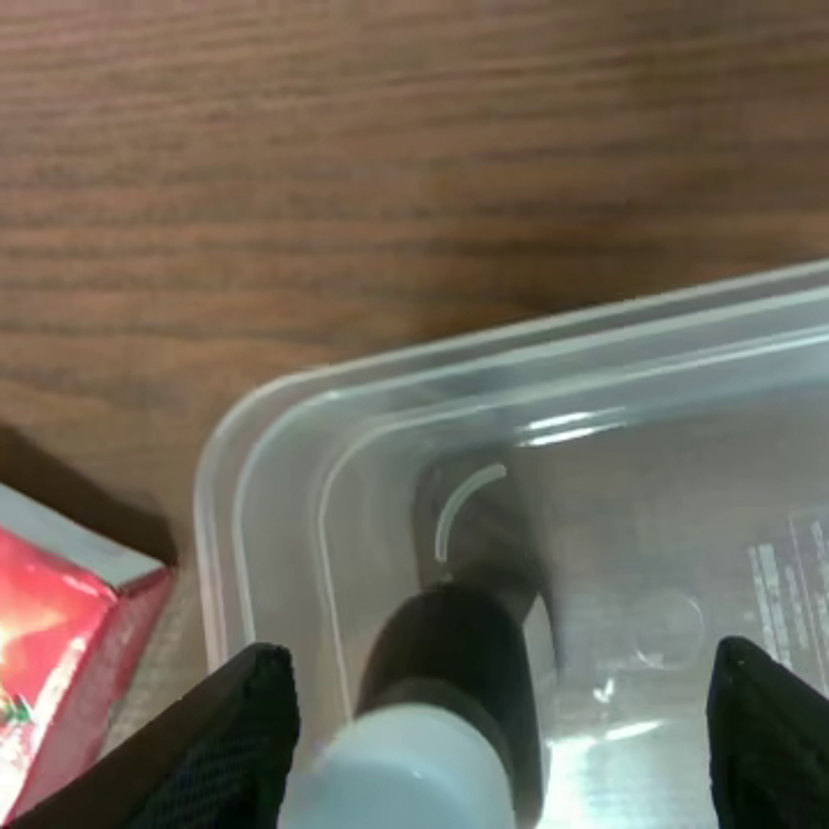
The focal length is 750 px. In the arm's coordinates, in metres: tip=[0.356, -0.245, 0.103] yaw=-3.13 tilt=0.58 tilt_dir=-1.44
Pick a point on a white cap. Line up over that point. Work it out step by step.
White cap: at (408, 772)
Going straight down, the gripper lands at: (494, 627)
Gap right in the image ≈ -0.008 m
Gap up in the image ≈ -0.011 m
Image right, in the arm's axes = (cos(yaw), sin(yaw)) = (cos(-3.13), sin(-3.13)) = (-1.000, -0.012)
Image up, in the arm's axes = (-sin(yaw), cos(yaw)) = (0.012, -1.000)
Move = gap right × image right + gap up × image up = -0.008 × (-1.000, -0.012) + (-0.011) × (0.012, -1.000) = (0.008, 0.011) m
Goal = tip + move = (0.356, -0.245) + (0.008, 0.011) = (0.364, -0.234) m
Length of the move = √(0.008² + 0.011²) = 0.014 m
Already lined up (within 0.02 m)? 0.014 < 0.02, so yes
